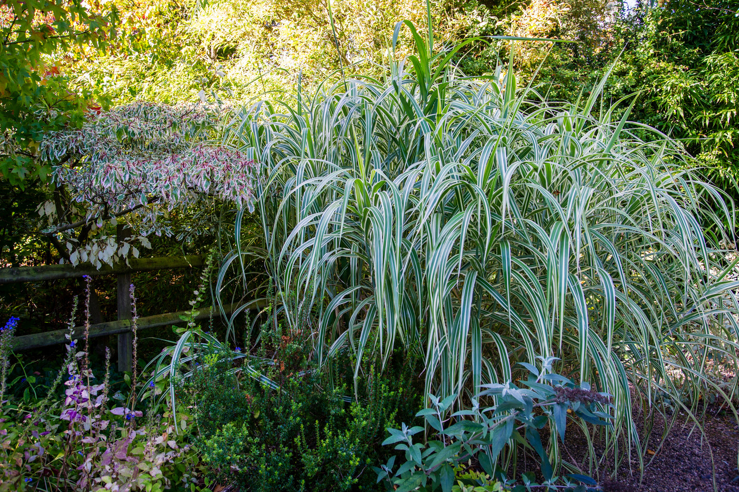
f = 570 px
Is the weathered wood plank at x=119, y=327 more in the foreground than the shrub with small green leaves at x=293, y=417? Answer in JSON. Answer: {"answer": false}
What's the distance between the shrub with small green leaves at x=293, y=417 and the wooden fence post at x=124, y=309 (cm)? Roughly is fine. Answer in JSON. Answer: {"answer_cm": 185}
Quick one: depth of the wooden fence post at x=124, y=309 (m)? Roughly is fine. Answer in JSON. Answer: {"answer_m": 3.75}
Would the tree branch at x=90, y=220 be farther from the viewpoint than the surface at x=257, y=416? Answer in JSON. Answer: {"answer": true}
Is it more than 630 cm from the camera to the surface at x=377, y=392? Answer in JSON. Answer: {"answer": false}
